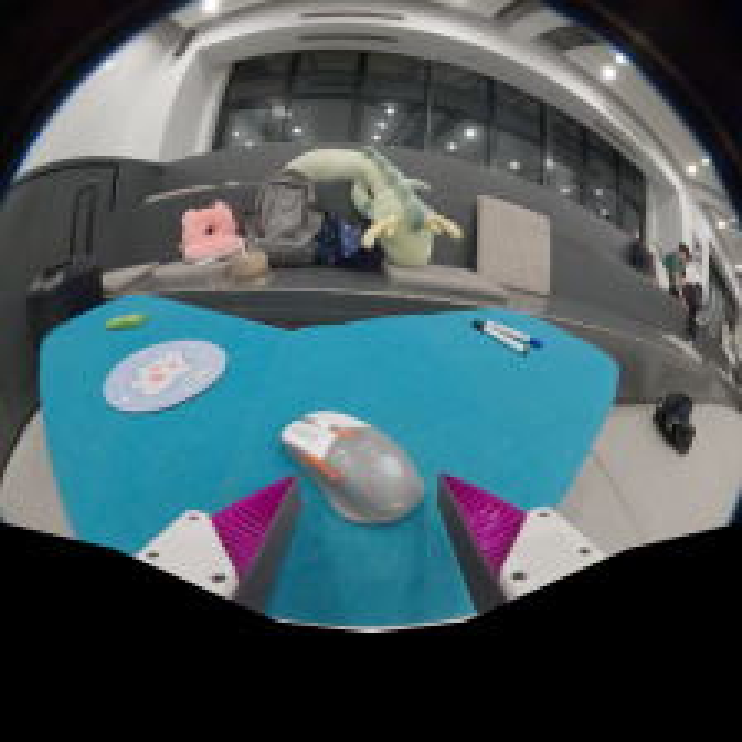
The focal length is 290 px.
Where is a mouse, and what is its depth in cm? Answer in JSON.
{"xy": [359, 468], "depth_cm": 19.2}
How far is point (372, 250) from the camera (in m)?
1.231
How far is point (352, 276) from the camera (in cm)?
103.0
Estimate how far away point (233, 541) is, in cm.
8.9
